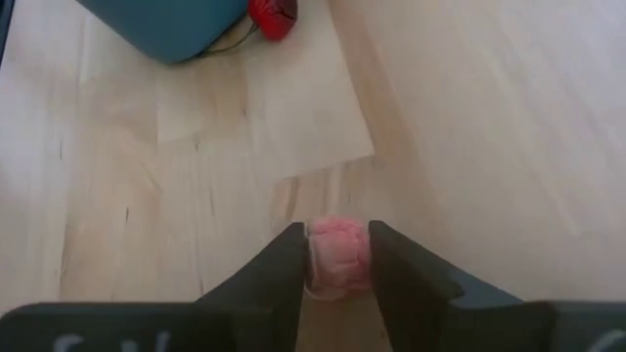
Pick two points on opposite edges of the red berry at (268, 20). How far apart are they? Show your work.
Real size: about 2.0 cm
Endpoints: (252, 20), (295, 20)
Size in the image = 295 - 252 = 43 px
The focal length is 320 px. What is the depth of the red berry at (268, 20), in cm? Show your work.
Depth = focal length * real size / size in the image = 320 * 2.0 / 43 = 14.9 cm
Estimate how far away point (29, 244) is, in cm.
14.0
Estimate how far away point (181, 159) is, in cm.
13.8
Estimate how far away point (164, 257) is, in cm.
12.5
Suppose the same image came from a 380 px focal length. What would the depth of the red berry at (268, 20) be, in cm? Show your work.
Depth = focal length * real size / size in the image = 380 * 2.0 / 43 = 17.7 cm
